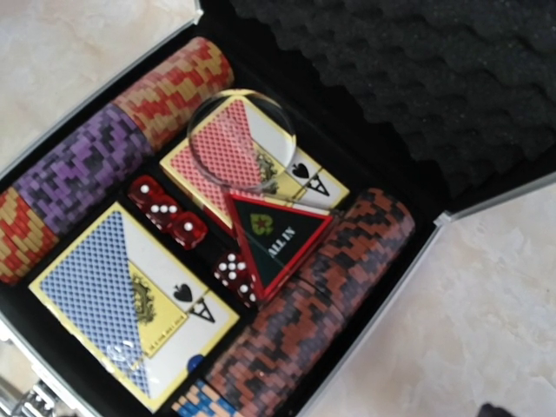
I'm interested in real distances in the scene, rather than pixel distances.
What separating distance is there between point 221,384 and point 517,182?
6.48 inches

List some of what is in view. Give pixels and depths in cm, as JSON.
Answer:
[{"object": "blue deck", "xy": [96, 281], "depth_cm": 21.5}, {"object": "red deck", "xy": [218, 152], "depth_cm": 24.5}]

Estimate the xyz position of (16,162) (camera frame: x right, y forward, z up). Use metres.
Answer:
(-0.140, 0.220, 0.025)

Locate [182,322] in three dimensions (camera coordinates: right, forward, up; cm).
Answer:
(-4.6, 21.7, -5.7)

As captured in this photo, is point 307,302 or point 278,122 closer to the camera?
point 307,302

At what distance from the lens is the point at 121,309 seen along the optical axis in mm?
213

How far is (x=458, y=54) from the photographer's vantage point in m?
0.16

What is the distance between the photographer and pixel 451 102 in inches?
7.66

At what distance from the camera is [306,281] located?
8.72 inches

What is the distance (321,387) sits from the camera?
212 mm

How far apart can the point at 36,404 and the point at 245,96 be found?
20.2 centimetres

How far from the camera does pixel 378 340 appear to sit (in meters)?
0.26

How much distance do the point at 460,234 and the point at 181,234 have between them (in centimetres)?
18.7

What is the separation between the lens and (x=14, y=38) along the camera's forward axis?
0.913 feet

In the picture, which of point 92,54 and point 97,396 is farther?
point 92,54

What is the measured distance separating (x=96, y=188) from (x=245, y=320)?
10.3 cm

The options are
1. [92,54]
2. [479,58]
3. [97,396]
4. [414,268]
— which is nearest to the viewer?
[479,58]

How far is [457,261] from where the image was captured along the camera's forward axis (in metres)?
0.28
